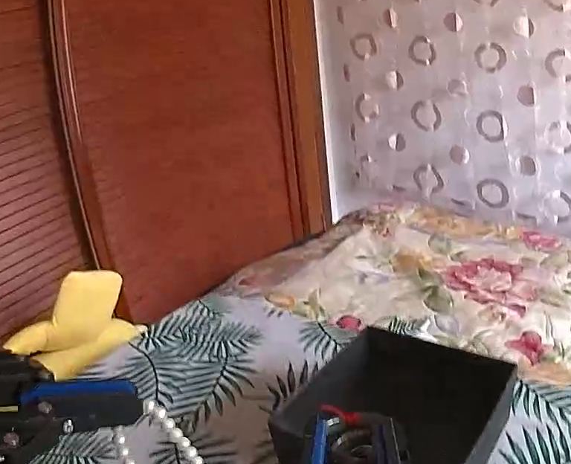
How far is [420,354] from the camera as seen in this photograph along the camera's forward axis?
32.6 cm

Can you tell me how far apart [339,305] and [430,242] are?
1.470ft

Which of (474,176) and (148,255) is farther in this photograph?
(474,176)

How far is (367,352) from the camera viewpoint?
35.2 centimetres

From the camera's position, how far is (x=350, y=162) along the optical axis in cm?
241.8

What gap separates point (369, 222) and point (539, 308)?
0.62 m

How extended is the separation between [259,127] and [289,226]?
1.150 ft

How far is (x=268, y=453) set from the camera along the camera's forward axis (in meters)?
0.31

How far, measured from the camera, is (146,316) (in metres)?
1.09

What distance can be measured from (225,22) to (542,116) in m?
1.36

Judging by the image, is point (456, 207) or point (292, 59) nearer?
point (292, 59)

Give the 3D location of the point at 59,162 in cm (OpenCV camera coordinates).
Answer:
(-48.9, -16.8, 90.4)

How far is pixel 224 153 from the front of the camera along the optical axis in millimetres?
1252

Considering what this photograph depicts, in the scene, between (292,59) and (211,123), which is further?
(292,59)

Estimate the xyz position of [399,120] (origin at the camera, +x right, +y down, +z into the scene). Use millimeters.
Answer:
(542, -561, 2171)

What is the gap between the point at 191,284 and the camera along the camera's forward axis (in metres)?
1.20

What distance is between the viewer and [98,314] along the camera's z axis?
0.71 metres
